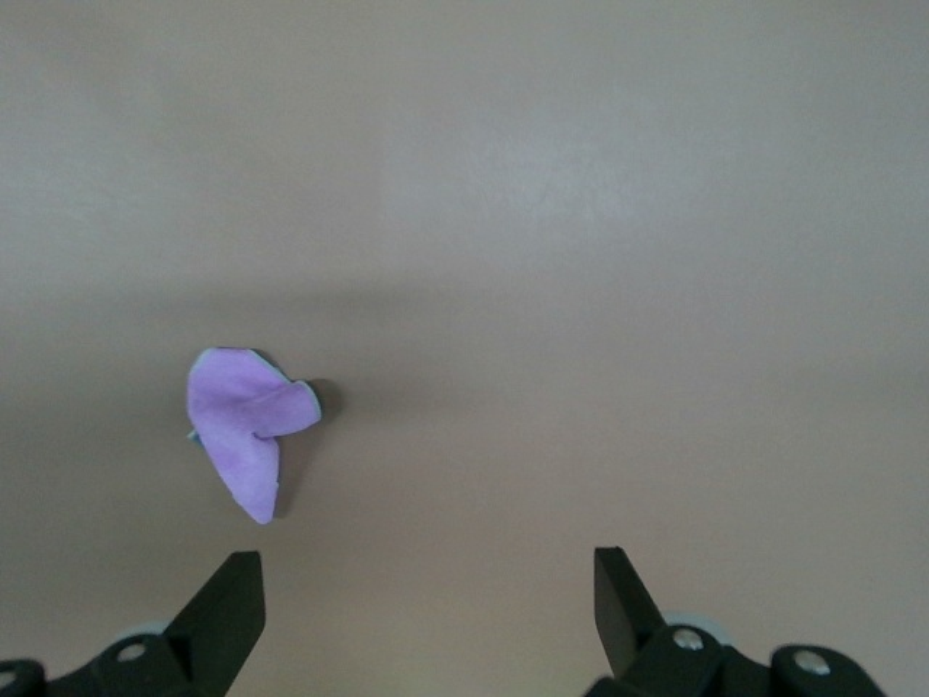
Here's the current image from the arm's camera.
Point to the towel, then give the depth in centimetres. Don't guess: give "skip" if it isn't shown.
[238, 421], 55.4 cm
